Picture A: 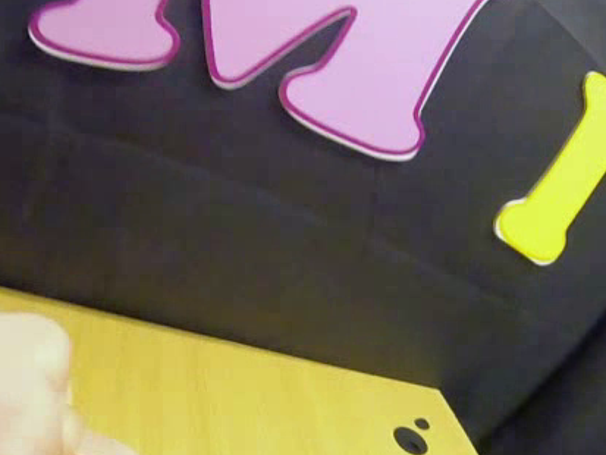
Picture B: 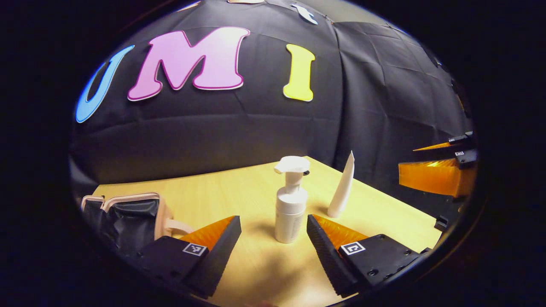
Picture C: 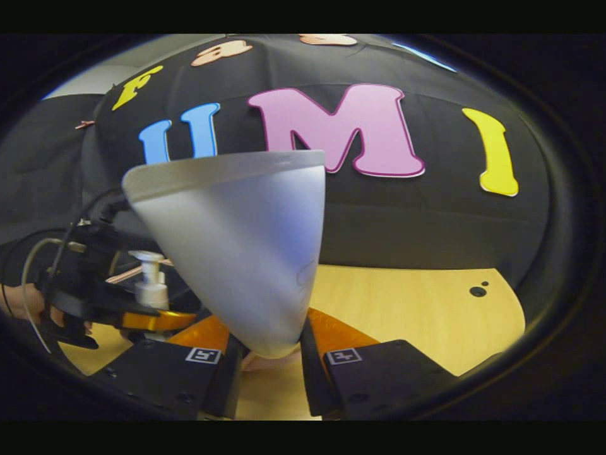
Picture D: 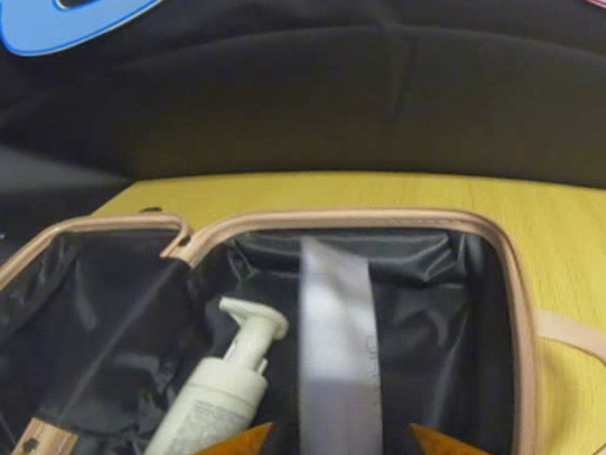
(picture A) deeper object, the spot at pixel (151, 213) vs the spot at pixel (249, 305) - The spot at pixel (249, 305).
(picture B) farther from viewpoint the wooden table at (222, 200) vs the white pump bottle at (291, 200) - The wooden table.
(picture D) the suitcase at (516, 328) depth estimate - 14.7 centimeters.
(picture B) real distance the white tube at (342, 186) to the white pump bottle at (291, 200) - 14.1 centimeters.
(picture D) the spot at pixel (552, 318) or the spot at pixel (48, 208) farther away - The spot at pixel (48, 208).
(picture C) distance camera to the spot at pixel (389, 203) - 38.0 centimeters.
